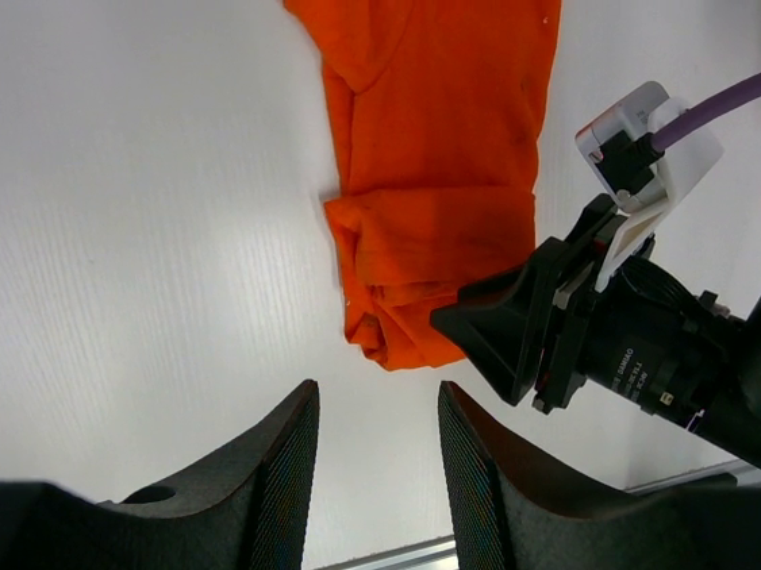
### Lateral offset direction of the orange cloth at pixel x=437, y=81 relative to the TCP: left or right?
Right.

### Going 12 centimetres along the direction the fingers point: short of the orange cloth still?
Yes.

